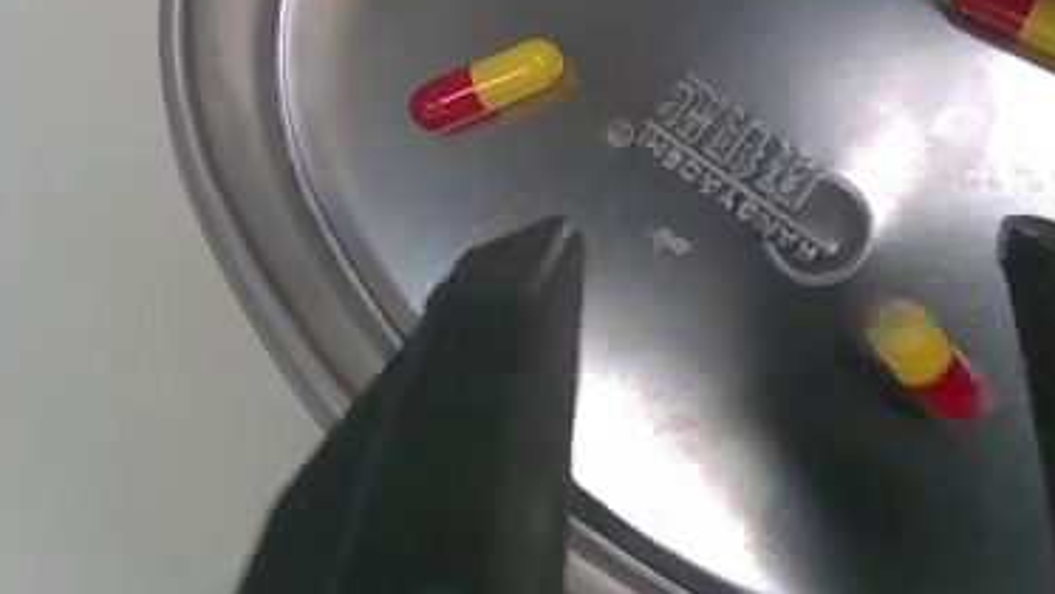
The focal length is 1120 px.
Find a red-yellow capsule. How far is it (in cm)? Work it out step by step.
Position in the image: (482, 89)
Opposite edges: (412, 116), (562, 56)
Size in pixels = √((562 − 412)² + (116 − 56)²) = 162 px
True size ≈ 2.3 cm
Depth = focal length × true size ÷ size in pixels = 1120 × 2.3 ÷ 162 = 15.9 cm
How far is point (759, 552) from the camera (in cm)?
15.0
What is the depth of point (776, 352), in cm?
15.3
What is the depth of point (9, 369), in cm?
17.0
